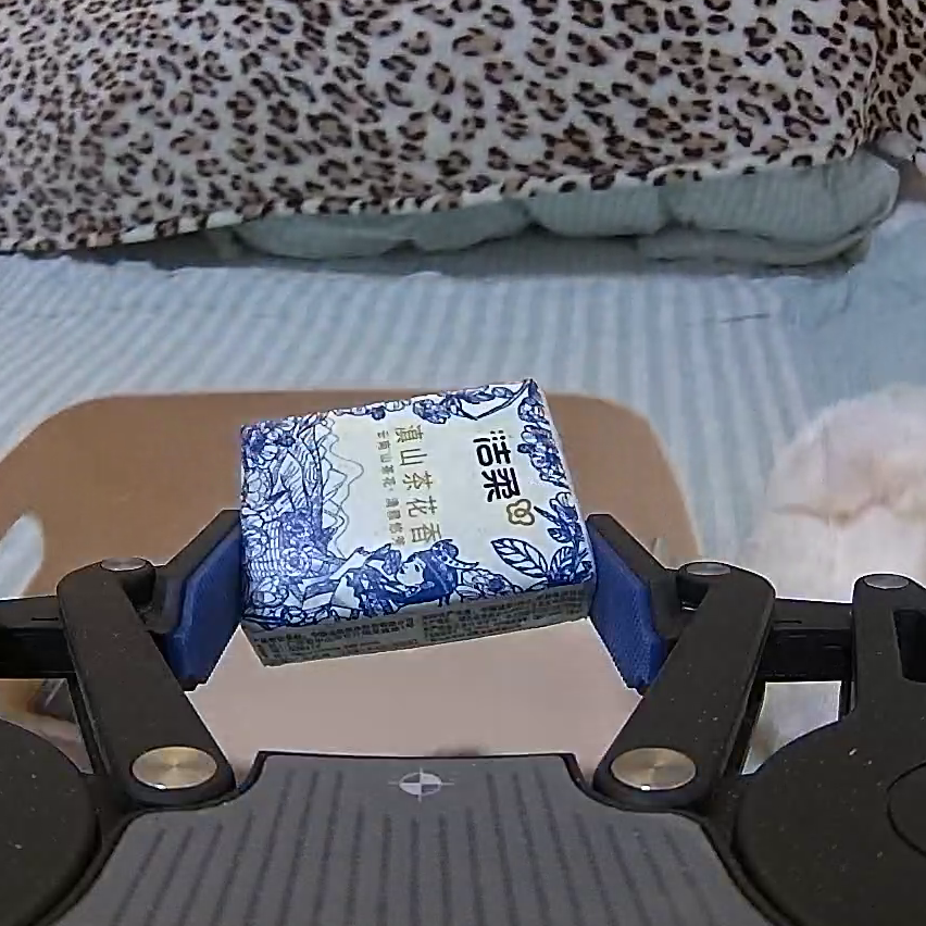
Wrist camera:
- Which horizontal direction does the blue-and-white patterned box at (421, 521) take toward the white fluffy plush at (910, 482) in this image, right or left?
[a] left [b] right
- b
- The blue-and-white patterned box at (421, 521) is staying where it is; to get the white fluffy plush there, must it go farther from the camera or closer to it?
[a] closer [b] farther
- a
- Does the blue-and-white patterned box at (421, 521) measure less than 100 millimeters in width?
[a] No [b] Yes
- b
